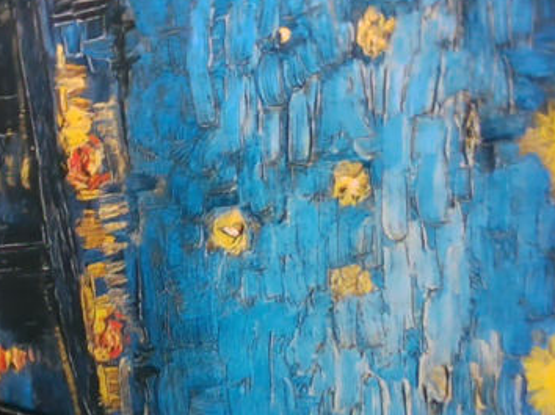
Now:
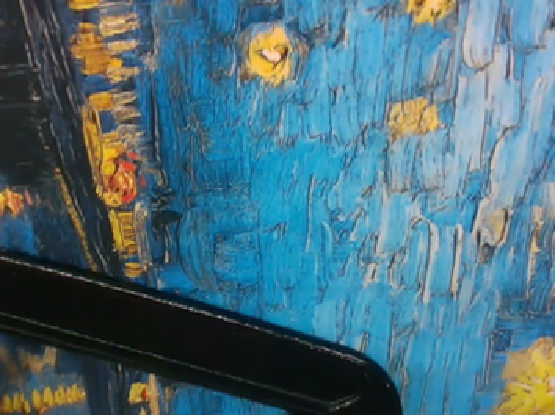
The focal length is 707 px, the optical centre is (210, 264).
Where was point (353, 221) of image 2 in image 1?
[310, 376]
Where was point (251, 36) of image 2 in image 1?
[214, 217]
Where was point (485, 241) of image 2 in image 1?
[432, 397]
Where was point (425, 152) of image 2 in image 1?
[365, 312]
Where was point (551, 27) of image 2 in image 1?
[451, 206]
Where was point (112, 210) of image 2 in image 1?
[100, 365]
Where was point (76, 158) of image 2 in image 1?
[73, 318]
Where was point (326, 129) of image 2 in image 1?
[280, 291]
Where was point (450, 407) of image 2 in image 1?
out of view
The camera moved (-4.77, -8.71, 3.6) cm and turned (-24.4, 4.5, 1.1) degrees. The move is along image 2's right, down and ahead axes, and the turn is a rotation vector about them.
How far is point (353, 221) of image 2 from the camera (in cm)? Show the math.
In image 1: (310, 376)
Lens distortion: small
Without the rotation = (310, 376) rotated by (24.4, -4.5, -1.1) degrees = (254, 68)
Parallax in y = 68 - 221 = -153 px
Pixels from centre = 68 - 264 = -196 px
Depth = (focal length * move down - pixels from centre * move ahead) / parallax = (707 * (-8.71) - (-196) * 3.6) / (-153) = (-6157.97 - (-705.6)) / (-153) = -5452.37 / (-153) = 35.6 cm
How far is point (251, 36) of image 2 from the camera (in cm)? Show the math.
In image 1: (214, 217)
Lens distortion: small
Without the rotation = (214, 217) rotated by (24.4, -4.5, -1.1) degrees = (150, -115)
Parallax in y = -115 - 36 = -151 px
Pixels from centre = -115 - 264 = -379 px
Depth = (focal length * move down - pixels from centre * move ahead) / parallax = (707 * (-8.71) - (-379) * 3.6) / (-151) = (-6157.97 - (-1364.4)) / (-151) = -4793.57 / (-151) = 31.7 cm
